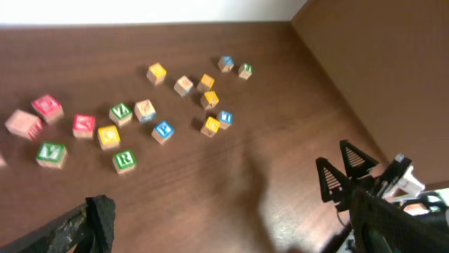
How far forward along the gripper's pointing direction does the yellow cube at (x=108, y=133) sit relative to the gripper's fingertips in inches?
approximately 11.8 inches
How far should the hand move laterally to line up with the yellow cube at (x=108, y=133) in inches?
left 8.4 inches
